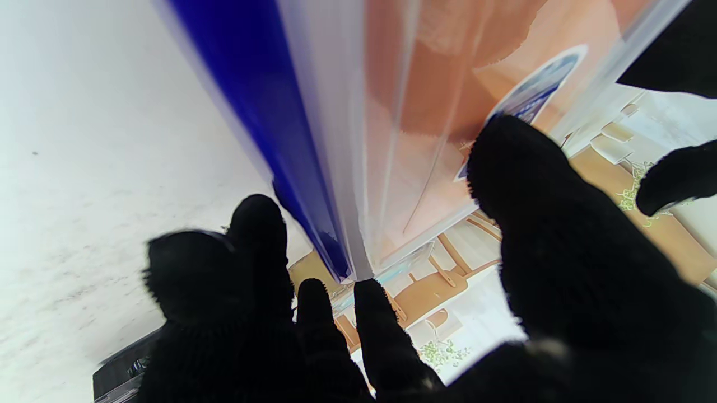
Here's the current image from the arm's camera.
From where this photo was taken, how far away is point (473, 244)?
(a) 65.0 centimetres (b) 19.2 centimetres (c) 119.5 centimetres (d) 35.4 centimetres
a
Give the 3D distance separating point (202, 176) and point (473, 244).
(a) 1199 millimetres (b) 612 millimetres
b
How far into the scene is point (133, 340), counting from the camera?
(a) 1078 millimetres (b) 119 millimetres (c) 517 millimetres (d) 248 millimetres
d
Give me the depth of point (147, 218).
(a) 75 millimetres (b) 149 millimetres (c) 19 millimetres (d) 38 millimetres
b
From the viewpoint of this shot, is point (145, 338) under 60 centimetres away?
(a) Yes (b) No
a
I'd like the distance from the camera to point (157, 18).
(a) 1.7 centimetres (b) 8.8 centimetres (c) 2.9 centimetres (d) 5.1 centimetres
b
